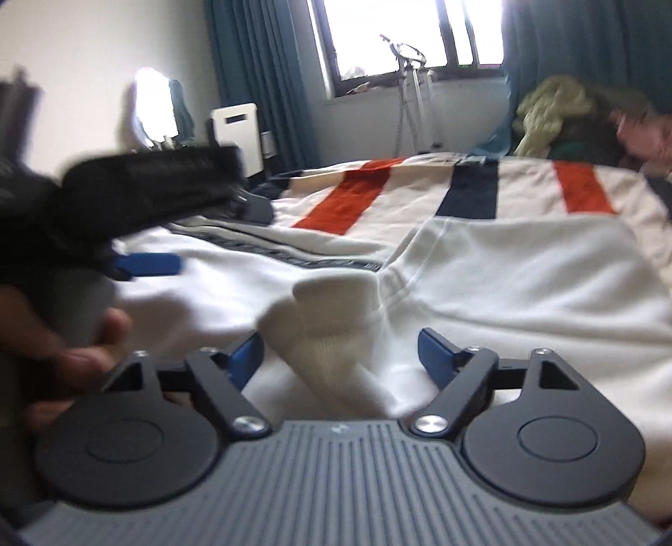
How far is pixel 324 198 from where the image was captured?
57.6 cm

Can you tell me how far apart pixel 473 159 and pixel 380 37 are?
1116 millimetres

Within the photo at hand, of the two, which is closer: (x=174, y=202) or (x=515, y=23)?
(x=174, y=202)

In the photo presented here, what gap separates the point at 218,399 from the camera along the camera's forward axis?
65mm

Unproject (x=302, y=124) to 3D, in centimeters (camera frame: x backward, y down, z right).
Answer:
(-181.2, -85.4, -24.8)

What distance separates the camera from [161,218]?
14.4 centimetres

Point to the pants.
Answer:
(524,286)

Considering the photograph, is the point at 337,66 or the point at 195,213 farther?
the point at 337,66

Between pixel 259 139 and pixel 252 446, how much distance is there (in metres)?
1.65

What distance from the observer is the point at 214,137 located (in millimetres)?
1214

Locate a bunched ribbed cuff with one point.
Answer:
(323, 318)

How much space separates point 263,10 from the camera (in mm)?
1471

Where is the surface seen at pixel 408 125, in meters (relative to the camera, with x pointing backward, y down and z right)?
(-1.590, -0.755, 0.367)

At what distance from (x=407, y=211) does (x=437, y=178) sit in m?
0.15

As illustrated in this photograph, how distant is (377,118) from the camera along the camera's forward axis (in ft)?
5.60

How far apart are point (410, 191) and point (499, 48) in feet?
4.96

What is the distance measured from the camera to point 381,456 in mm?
49

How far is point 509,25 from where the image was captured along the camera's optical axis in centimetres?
104.7
